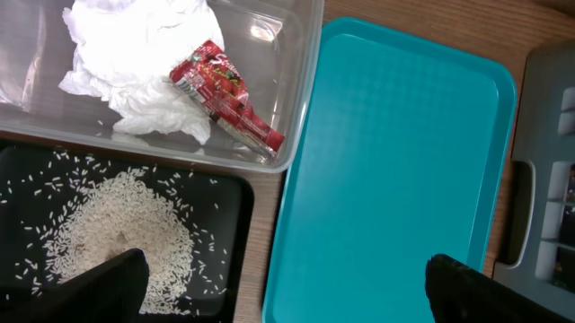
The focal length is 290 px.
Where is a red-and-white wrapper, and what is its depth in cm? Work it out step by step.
Position in the image: (207, 76)
Endpoints: (215, 121), (247, 89)
Apparent size = sqrt((247 - 215)**2 + (121 - 89)**2) = 45 px
Real size ~ 4.6 cm
Depth = focal length * real size / apparent size = 290 * 4.6 / 45 = 29.6 cm
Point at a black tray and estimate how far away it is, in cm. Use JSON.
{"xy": [207, 189], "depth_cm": 33.7}
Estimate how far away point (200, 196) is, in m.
0.336
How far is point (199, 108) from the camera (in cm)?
30.4
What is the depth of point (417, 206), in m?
0.397
